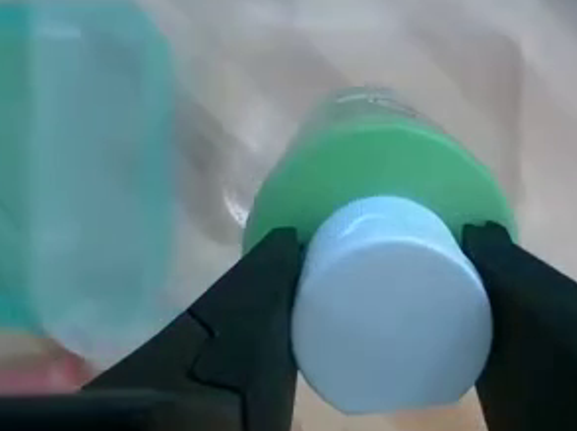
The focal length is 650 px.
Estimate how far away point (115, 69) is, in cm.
41.4
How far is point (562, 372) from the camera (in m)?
0.071
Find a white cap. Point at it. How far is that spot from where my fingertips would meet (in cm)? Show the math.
Where the fingertips would meet: pixel (393, 262), depth ≈ 10.9 cm
White cap: pixel (392, 306), depth ≈ 8.5 cm
Forward = object depth - fingertip depth = 8.5 - 10.9 = -2.4 cm
Right of the fingertips ≈ -0.2 cm
Down from the fingertips ≈ 0.2 cm
Total distance = √(forward² + right² + down²) = √((-2.4)² + (-0.2)² + 0.2²) = 2.4 cm
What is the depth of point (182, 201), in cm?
41.1
